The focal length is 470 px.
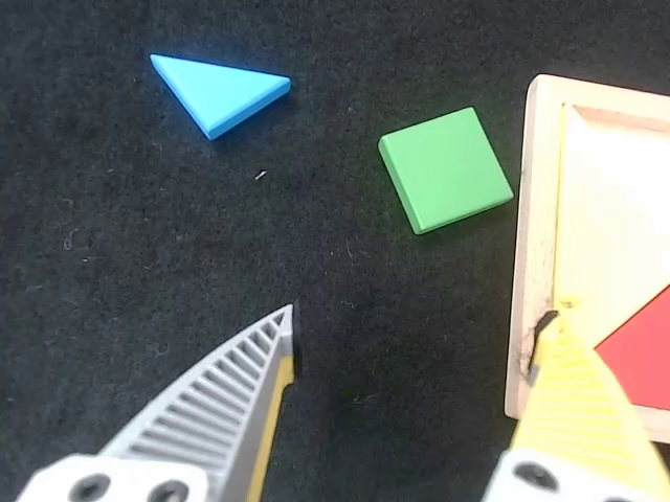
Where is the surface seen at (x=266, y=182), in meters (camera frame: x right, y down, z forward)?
(-0.020, -0.021, 0.162)

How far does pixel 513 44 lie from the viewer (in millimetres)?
179

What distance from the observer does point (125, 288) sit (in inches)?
6.00

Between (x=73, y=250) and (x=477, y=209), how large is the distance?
132 mm

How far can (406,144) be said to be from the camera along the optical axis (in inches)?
6.27

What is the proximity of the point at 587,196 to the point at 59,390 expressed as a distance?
0.185 metres

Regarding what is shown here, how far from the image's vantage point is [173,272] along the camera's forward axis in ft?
0.507

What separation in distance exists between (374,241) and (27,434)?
0.122 metres

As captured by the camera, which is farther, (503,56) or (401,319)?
(503,56)

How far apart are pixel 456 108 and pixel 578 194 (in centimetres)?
5.2

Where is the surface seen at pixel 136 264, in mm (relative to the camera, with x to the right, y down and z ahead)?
(-60, 6, 154)

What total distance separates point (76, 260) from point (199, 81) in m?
0.071

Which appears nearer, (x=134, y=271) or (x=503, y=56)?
(x=134, y=271)

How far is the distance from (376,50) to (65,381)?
152 mm

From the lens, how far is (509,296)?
0.529 feet

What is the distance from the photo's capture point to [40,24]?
0.167 metres

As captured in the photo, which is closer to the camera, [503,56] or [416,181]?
[416,181]

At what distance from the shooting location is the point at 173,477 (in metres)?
0.069

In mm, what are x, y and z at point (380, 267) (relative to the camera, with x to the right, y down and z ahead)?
(19, 8, 160)

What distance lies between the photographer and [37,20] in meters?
0.167

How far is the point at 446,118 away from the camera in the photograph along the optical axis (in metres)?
0.162
